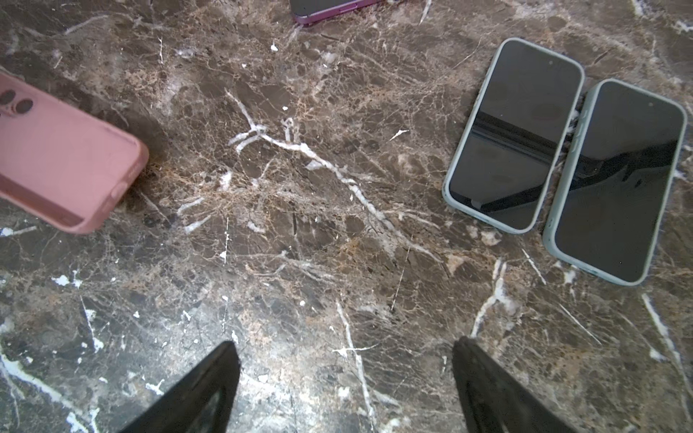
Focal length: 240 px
1. How far do the arm's fingertips sit from the phone case at (70, 161)?
24.3 cm
